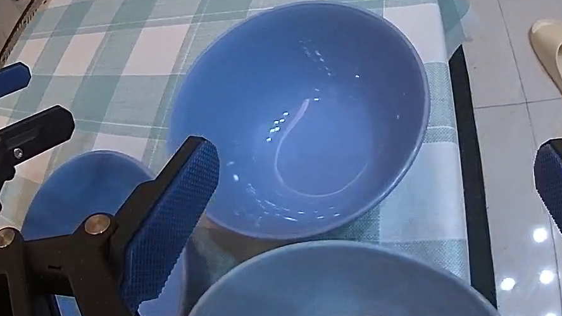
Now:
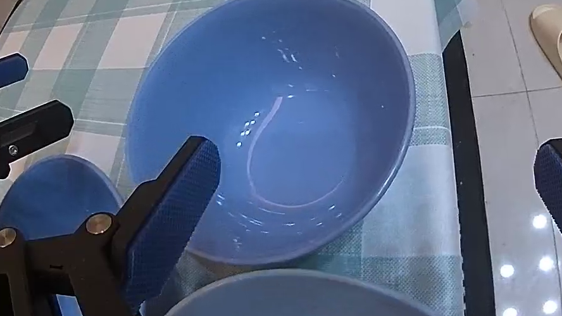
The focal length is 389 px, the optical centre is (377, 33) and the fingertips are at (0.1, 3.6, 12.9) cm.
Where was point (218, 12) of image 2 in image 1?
[248, 24]
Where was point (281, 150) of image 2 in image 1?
[307, 145]
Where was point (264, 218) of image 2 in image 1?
[292, 206]
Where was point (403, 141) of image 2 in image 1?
[419, 136]
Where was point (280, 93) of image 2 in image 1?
[307, 96]
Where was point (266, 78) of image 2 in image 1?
[292, 83]
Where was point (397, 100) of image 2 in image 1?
[413, 100]
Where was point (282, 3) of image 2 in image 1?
[309, 16]
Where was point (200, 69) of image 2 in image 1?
[234, 73]
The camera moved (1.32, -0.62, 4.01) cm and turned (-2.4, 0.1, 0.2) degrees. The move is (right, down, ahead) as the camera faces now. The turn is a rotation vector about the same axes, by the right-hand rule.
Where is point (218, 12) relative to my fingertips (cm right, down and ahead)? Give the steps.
In image 1: (248, 24)
Lens distortion: too large to triangulate
Estimated depth ≈ 27.5 cm
Right of the camera ≈ -11.9 cm
Down from the camera ≈ -1.6 cm
From the fingertips = (right, down, depth) - fingertips = (-11.9, -1.6, 27.5) - (0.1, 3.6, 12.9) = (-12.0, -5.2, 14.6) cm
If I closed now, would that point be between the fingertips? no
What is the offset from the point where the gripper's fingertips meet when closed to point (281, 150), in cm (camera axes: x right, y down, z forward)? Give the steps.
In image 1: (307, 145)
Lens distortion: too large to triangulate
Estimated depth ≈ 28.1 cm
Right of the camera ≈ -7.3 cm
Down from the camera ≈ 8.9 cm
From the fingertips = (right, down, depth) - fingertips = (-7.3, 8.9, 28.1) - (0.1, 3.6, 12.9) = (-7.4, 5.3, 15.2) cm
If I closed now, would that point be between the fingertips? no
